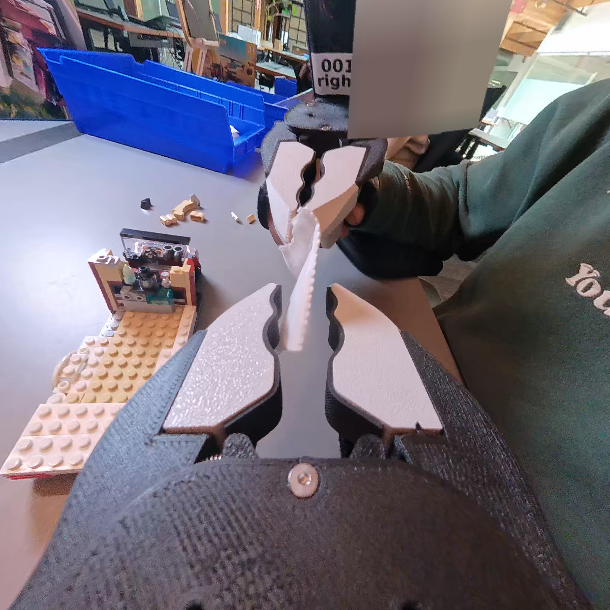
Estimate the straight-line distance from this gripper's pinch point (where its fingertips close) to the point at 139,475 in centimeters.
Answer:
10.7

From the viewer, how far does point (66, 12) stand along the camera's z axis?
402mm

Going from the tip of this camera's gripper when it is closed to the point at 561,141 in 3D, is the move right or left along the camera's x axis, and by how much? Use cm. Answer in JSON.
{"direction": "right", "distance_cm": 22.9}

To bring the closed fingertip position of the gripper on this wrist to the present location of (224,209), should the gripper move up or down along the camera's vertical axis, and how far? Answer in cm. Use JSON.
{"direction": "up", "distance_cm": 13.0}

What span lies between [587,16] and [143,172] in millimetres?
7475

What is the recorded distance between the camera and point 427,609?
0.036 metres

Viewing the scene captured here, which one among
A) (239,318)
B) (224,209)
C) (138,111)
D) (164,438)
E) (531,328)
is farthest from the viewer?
(138,111)

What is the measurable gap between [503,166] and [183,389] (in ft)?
1.250

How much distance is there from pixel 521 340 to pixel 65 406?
31.6 centimetres

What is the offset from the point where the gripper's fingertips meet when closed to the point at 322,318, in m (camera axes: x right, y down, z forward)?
(0.018, 0.023, 0.119)

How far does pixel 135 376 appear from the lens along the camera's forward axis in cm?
16.2

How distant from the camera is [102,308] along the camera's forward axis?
0.696 feet

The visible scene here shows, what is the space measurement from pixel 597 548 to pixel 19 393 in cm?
34.6

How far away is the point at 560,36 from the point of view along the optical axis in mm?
4447

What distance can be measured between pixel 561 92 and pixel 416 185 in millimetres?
6386

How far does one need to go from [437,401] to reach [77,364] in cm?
19.5

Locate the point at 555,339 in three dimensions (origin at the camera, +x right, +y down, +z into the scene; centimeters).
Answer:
(18.5, 2.6, 18.9)

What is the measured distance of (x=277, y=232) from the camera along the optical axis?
6.07 inches

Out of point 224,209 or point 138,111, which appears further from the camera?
point 138,111

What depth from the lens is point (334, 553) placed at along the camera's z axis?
0.135 feet

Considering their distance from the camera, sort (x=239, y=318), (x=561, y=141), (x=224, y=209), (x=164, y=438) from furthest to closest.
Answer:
1. (x=224, y=209)
2. (x=561, y=141)
3. (x=239, y=318)
4. (x=164, y=438)

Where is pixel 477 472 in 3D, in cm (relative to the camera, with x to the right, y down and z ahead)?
(3.7, 3.6, 5.5)

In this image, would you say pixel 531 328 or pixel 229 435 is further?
pixel 531 328

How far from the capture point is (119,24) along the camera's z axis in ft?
6.890

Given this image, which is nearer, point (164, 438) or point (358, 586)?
point (358, 586)

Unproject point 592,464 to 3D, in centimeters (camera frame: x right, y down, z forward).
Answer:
(16.9, 9.4, 15.0)

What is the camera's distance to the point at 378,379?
76 millimetres
